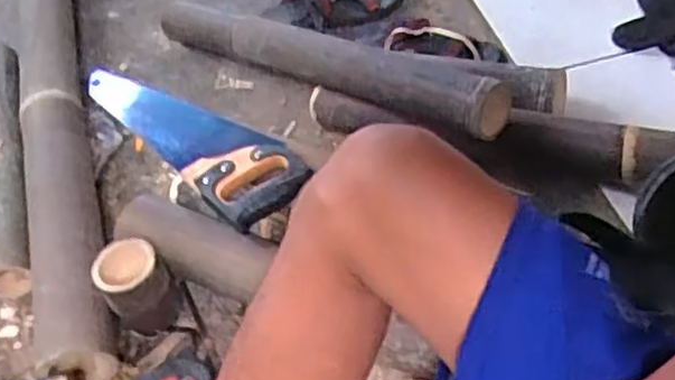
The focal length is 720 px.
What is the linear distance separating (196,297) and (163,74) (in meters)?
0.448

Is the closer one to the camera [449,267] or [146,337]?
[449,267]

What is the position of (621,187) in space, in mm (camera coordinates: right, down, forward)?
(328, -3, 819)

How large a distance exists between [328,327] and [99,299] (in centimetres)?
36.6

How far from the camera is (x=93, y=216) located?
0.917 m

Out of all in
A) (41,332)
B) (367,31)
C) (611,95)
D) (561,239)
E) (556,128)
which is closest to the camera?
(561,239)

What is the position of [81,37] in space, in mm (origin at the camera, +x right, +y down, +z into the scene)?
(-419, -249, 1206)

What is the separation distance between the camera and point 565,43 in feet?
3.579

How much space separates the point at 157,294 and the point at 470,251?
43.7 cm

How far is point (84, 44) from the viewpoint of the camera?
120.2 cm

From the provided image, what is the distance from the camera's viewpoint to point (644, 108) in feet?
3.079

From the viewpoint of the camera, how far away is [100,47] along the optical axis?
1.208 metres

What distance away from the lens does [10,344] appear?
0.860 metres

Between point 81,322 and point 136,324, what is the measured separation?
6.6 cm

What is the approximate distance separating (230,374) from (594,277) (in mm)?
294

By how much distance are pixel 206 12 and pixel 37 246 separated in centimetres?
46.7

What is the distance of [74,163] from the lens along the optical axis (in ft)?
3.190

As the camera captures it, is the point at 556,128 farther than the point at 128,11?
No

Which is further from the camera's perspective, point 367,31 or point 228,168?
point 367,31

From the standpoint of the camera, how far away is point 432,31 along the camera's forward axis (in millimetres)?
997

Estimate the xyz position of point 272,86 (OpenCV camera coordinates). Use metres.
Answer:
(-0.097, -0.156, 1.097)

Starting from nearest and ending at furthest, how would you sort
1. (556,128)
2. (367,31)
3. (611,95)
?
(556,128) < (611,95) < (367,31)

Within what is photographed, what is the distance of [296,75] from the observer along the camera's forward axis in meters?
1.027
